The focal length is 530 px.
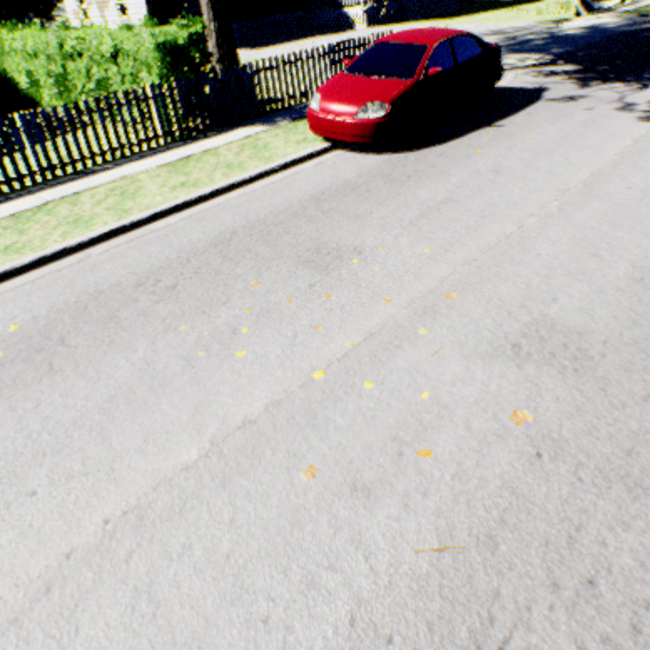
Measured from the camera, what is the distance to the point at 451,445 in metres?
3.70

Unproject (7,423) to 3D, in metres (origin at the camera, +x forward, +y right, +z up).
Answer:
(4.47, -2.51, -0.74)

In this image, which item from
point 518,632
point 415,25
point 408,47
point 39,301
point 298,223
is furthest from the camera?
point 415,25

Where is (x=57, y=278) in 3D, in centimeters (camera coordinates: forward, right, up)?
(654, -322, 60)

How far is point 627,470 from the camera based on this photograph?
133 inches

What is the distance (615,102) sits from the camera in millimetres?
9986

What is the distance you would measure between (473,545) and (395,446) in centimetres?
82

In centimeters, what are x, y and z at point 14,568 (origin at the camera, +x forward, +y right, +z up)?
(341, -181, -139)

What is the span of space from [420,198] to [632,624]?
5.50 metres

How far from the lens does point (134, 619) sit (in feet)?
10.1

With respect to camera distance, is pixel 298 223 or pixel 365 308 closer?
pixel 365 308

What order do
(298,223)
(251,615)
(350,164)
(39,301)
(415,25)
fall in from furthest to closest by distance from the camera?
1. (415,25)
2. (350,164)
3. (298,223)
4. (39,301)
5. (251,615)

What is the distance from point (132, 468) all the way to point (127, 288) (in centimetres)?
275

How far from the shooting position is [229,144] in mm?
10298

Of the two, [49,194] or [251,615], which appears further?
[49,194]

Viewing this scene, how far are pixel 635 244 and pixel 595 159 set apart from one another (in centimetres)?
278

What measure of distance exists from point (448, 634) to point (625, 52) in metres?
16.5

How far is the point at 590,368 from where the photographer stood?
411 centimetres

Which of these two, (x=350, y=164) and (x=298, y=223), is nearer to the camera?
(x=298, y=223)

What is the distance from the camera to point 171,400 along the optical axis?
4.44 m

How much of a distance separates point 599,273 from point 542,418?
215 centimetres

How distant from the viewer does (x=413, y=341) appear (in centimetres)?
465

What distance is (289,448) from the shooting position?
3867mm
